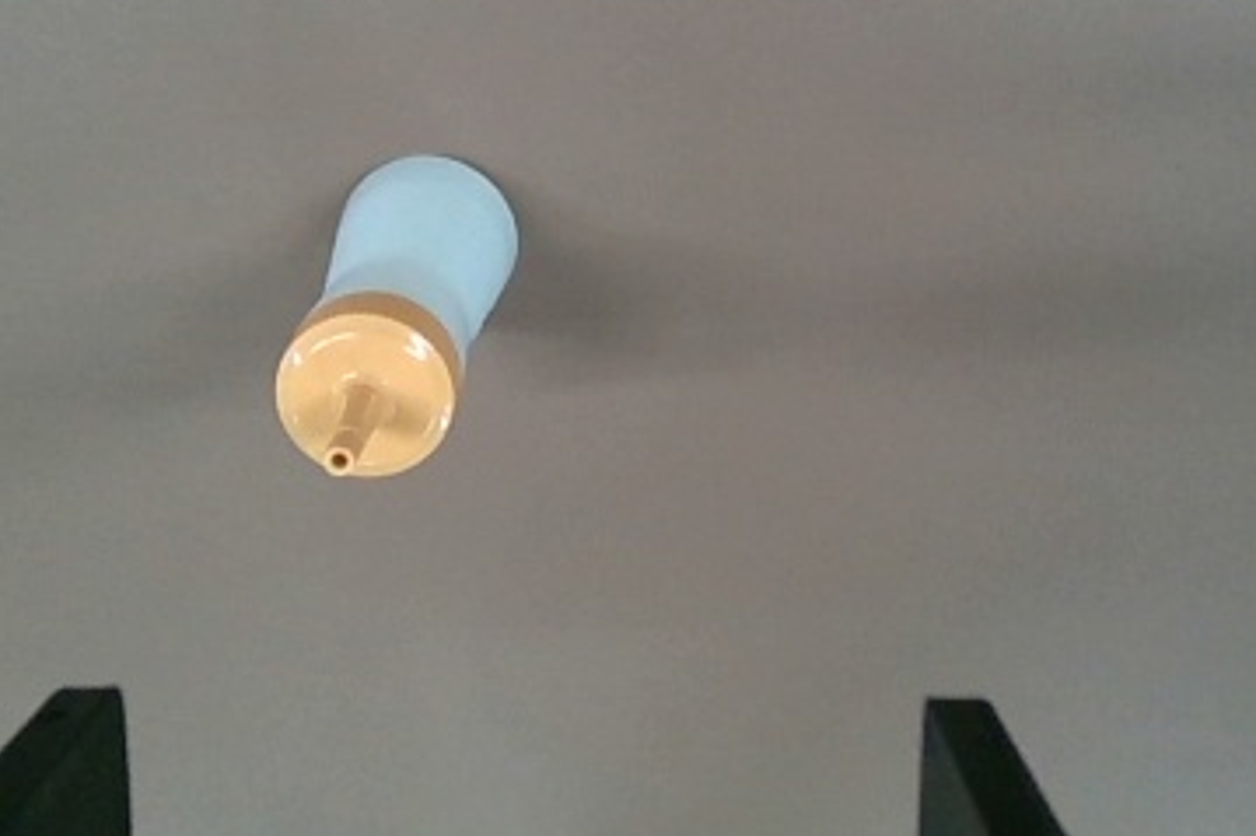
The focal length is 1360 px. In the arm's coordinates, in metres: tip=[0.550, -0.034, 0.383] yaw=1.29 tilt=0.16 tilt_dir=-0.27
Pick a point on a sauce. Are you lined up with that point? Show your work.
Sauce: at (407, 302)
Going straight down, the gripper lands at: (584, 121)
Offset right in the image ≈ -0.051 m
Offset up in the image ≈ -0.026 m
Image right, in the arm's axes = (cos(yaw), sin(yaw)) = (cos(1.29), sin(1.29)) = (0.277, 0.961)
Image up, in the arm's axes = (-sin(yaw), cos(yaw)) = (-0.961, 0.277)
Move = offset right * image right + offset up * image up = -0.051 * (0.277, 0.961) + (-0.026) * (-0.961, 0.277) = (0.011, -0.056) m
Target = tip + move = (0.550, -0.034) + (0.011, -0.056) = (0.561, -0.090) m
Distance to move = sqrt(0.011^2 + (-0.056)^2) = 0.057 m
Lined up (within 0.02 m)? 0.057 >= 0.02, so no
